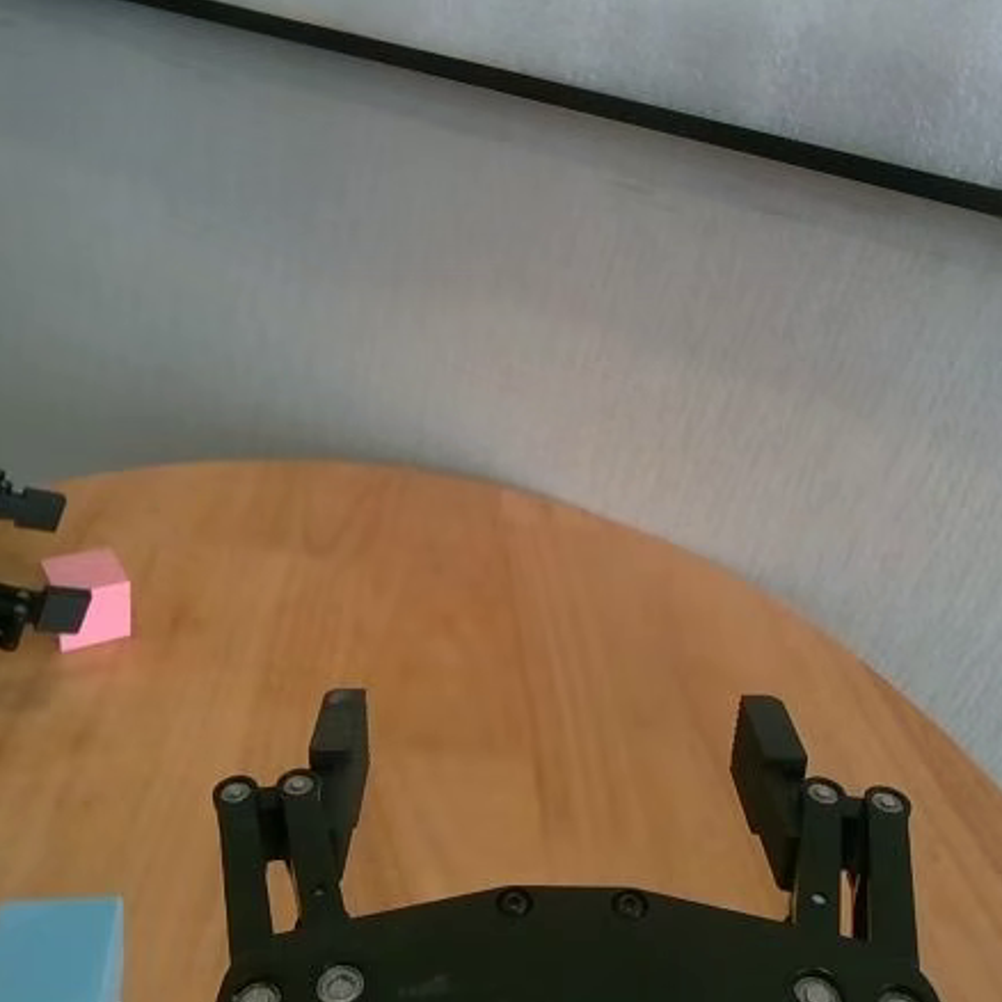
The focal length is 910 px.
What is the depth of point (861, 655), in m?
0.55
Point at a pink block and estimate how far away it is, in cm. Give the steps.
Pixel: (94, 573)
Opposite edges: (82, 551), (100, 641)
Span in pixels = √((100 − 82)² + (641 − 551)²) = 92 px
Real span ≈ 4.1 cm
Depth = focal length × real span / span in pixels = 910 × 4.1 / 92 = 40.6 cm
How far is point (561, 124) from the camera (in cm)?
51.0
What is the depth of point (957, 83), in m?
0.40
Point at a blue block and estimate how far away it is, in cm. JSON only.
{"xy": [49, 964], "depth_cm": 21.8}
